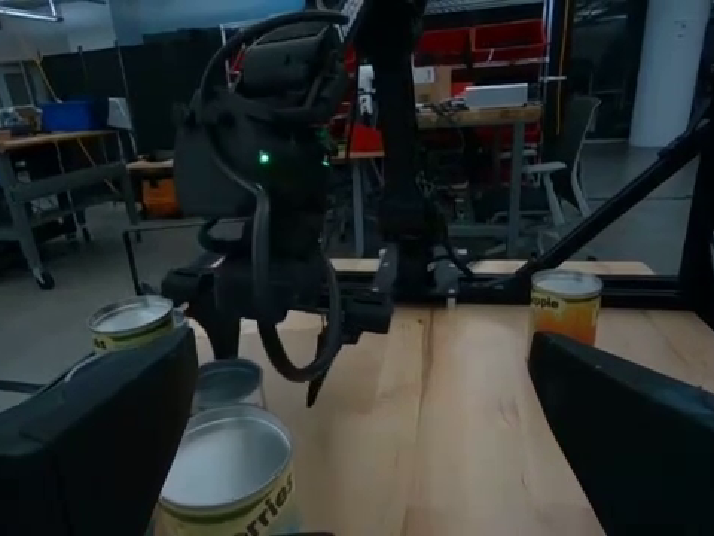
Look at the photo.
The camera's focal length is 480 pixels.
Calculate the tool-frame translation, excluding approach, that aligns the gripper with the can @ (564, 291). right by 21.7 centimeters; down by 12.3 centimeters
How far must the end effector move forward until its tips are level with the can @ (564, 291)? ~34.2 centimeters
